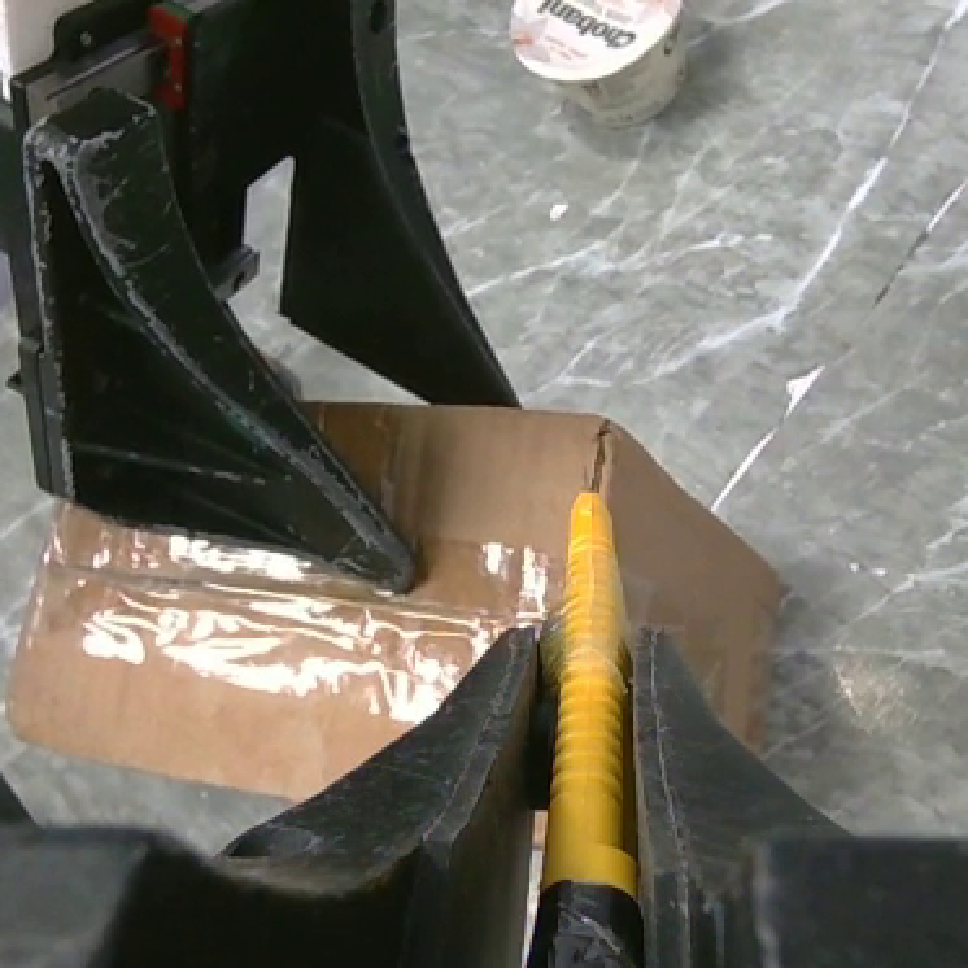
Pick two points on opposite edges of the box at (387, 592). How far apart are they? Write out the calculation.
True span ≈ 22.8 cm
Edge pixels: (21, 637), (748, 549)
Apparent span = √((748 − 21)² + (637 − 549)²) = 732 px
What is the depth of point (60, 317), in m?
0.20
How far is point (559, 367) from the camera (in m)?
0.52
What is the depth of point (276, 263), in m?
0.61
